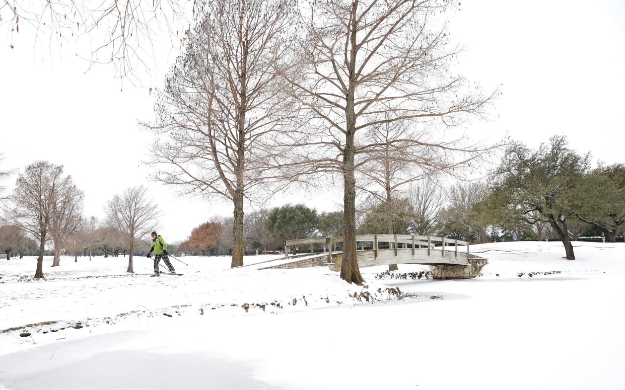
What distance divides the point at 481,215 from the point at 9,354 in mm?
29496

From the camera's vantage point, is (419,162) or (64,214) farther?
(64,214)

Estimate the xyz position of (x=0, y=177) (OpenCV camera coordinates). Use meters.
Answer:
(-18.55, -1.05, 21.00)

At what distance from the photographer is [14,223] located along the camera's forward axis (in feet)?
76.2

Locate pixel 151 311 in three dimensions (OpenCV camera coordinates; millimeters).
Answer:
(-3619, 2621, 7949)

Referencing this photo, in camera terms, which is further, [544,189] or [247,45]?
[544,189]

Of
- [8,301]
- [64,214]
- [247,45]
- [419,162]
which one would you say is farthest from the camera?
[64,214]

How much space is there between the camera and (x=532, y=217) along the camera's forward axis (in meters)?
27.5

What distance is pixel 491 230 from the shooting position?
2012 inches

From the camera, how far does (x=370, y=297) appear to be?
11312 mm

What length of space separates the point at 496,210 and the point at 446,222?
53.5ft

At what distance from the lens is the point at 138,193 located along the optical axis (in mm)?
29922

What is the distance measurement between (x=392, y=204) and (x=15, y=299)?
52.3ft

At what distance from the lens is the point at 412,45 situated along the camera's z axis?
11.6 metres

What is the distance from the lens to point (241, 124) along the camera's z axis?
16172mm

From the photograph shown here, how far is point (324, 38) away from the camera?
12406 mm

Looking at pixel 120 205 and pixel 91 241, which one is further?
pixel 91 241

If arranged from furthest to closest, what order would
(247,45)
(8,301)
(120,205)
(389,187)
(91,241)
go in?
1. (91,241)
2. (120,205)
3. (389,187)
4. (247,45)
5. (8,301)

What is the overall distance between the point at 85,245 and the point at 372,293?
32.9 meters

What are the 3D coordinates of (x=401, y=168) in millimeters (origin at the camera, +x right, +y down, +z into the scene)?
(3126, -924, 12445)

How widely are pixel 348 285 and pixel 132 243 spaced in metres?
23.6

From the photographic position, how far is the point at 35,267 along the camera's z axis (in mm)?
32250

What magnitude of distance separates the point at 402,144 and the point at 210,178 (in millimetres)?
8852
